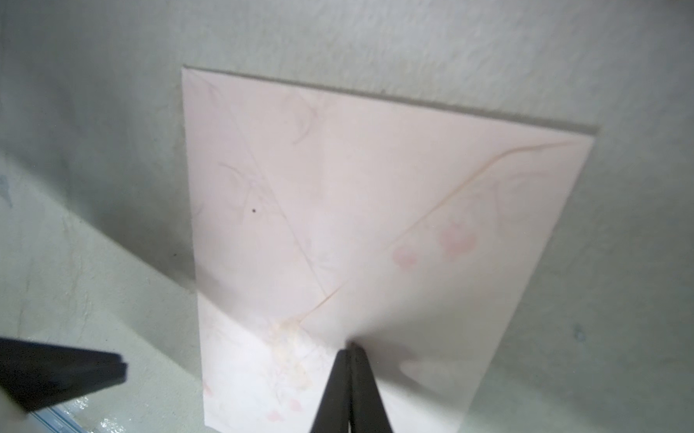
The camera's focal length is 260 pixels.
Which of pixel column 63, row 339 or pixel column 208, row 410 is the shorter distance from the camera?
Answer: Pixel column 208, row 410
What's the distance to pixel column 289, row 75 from the camera position? Roughly is fine.
Answer: ~7 centimetres
What distance is pixel column 143, row 156 from the camera at? Roughly is fine.
Answer: ~9 centimetres
Which of the two, pixel column 297, row 313 or pixel column 511, row 290, is further from the camera?
Answer: Pixel column 297, row 313
Find the depth of pixel column 432, row 324. Roughly is fine.
Answer: ~8 centimetres
Find the distance between pixel column 289, row 75 and pixel column 511, row 290. Roughly is fine.
Answer: ~8 centimetres
